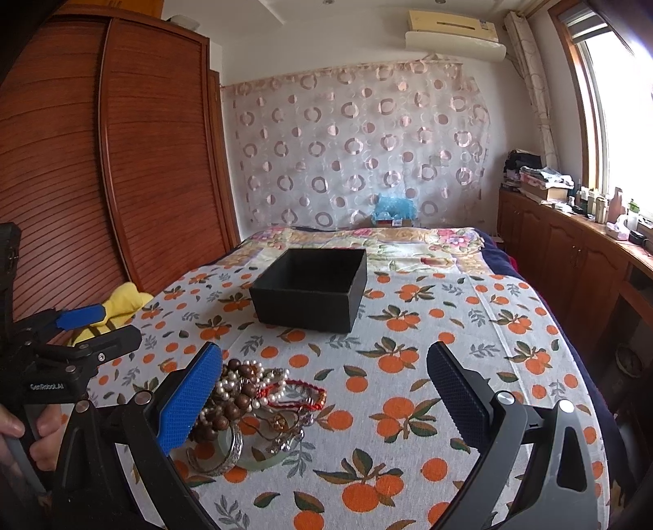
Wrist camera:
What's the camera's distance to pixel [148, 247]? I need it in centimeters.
About 87.8 centimeters from the camera.
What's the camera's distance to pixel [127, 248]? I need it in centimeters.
About 75.7 centimeters from the camera.
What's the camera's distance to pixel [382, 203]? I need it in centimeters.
About 207.9 centimeters from the camera.
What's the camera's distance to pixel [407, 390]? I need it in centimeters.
About 21.1 centimeters from the camera.
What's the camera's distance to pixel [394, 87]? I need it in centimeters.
About 159.2 centimeters from the camera.
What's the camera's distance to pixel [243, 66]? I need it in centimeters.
About 171.1 centimeters from the camera.
